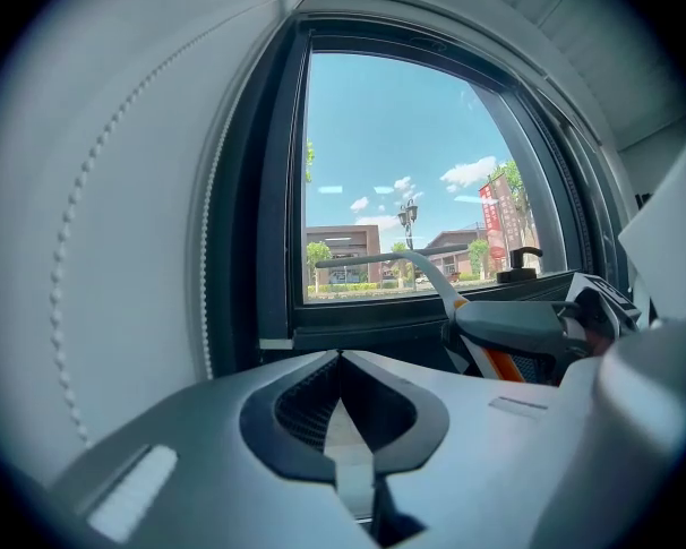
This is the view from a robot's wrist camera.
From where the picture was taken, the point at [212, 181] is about 11.9 centimetres away.
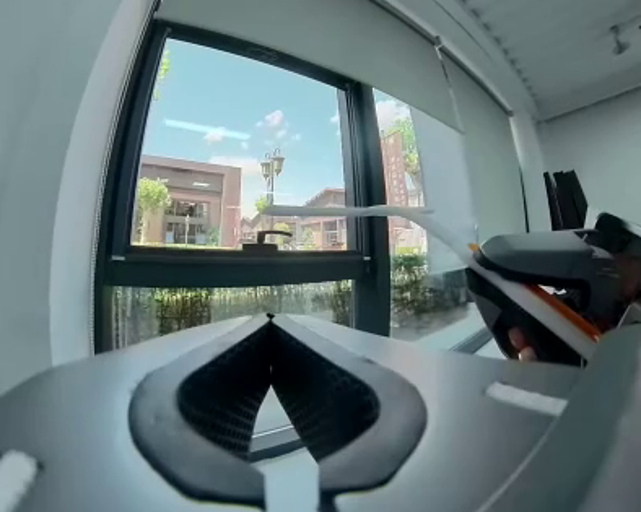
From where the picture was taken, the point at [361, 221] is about 90.5 centimetres away.
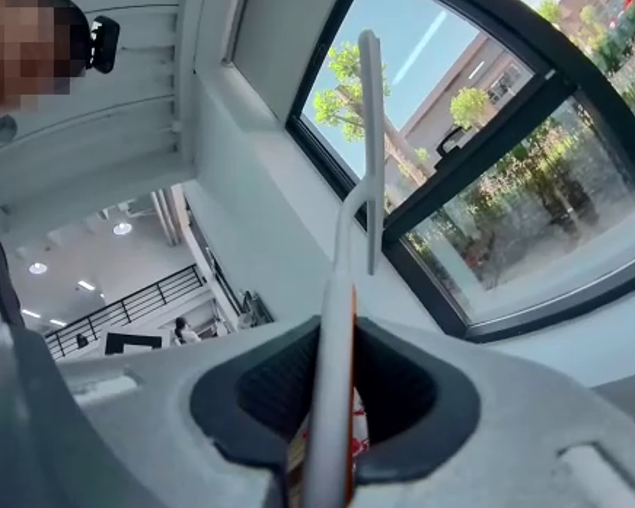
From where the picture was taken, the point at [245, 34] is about 84.9 centimetres away.
